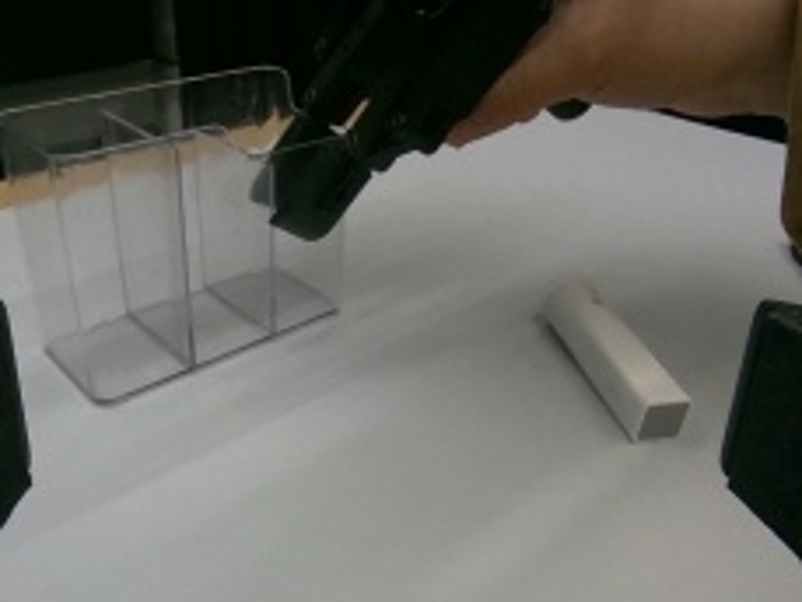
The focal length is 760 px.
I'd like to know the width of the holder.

3.8 inches.

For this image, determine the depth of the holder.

11.6 inches.

